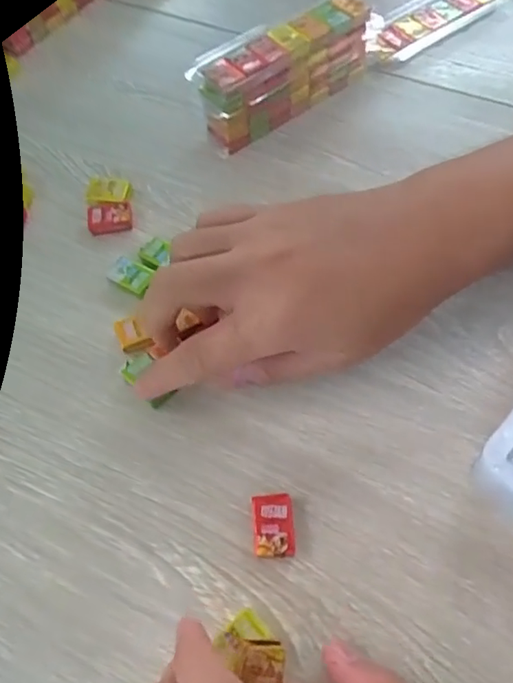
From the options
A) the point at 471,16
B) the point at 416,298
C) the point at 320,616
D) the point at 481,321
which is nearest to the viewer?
the point at 320,616

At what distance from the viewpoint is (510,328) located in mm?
283

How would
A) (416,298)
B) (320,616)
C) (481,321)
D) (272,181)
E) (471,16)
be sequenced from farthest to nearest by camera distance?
1. (471,16)
2. (272,181)
3. (481,321)
4. (416,298)
5. (320,616)

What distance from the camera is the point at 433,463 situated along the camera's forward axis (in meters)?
0.250

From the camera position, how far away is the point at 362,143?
0.352 m

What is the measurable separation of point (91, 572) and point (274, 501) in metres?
0.085

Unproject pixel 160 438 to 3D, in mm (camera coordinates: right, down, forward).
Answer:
(-46, 47, 264)

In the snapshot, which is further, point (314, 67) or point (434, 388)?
point (314, 67)

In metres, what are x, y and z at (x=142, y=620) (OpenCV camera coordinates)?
(-0.048, 0.117, 0.228)

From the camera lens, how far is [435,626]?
0.220m

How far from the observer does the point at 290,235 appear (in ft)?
0.778

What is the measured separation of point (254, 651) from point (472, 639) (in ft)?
0.288

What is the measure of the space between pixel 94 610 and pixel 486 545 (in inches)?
6.65

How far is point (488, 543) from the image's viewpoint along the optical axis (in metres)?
0.233

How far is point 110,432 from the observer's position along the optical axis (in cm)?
26.7

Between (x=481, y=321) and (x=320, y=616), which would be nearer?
(x=320, y=616)

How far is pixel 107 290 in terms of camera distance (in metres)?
0.304

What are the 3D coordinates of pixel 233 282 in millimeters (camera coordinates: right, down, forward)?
(-10, -25, 229)

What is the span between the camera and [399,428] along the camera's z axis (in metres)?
0.260

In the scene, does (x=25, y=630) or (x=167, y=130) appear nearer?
(x=25, y=630)

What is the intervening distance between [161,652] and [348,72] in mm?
358

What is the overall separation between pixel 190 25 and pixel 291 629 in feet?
1.386

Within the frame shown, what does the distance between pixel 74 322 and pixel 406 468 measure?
188 mm
